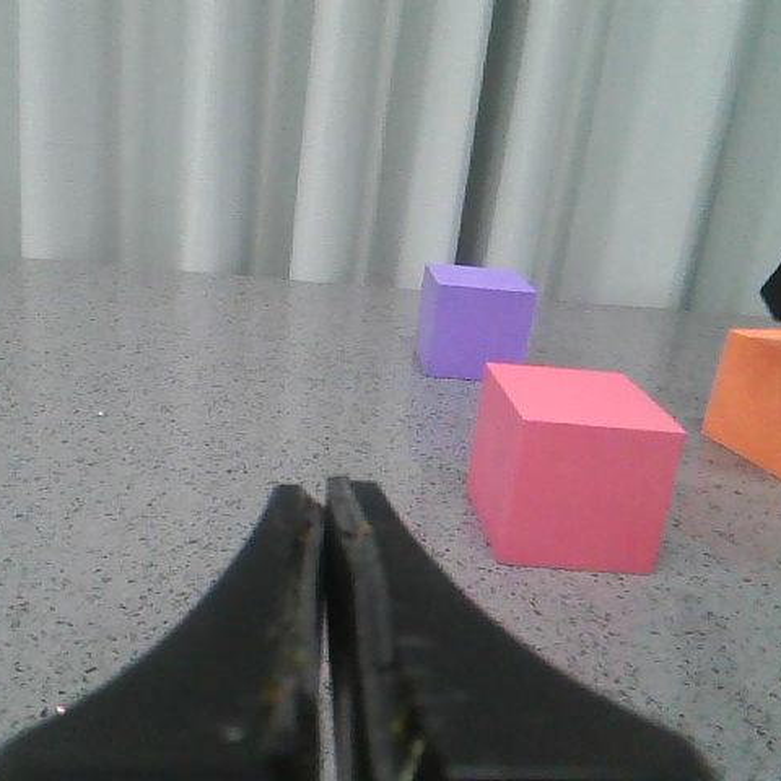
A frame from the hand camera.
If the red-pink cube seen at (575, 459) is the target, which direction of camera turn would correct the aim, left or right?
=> right
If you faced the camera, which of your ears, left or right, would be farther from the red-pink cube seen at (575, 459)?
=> right
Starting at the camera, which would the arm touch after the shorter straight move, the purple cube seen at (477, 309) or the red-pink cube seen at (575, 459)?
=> the red-pink cube
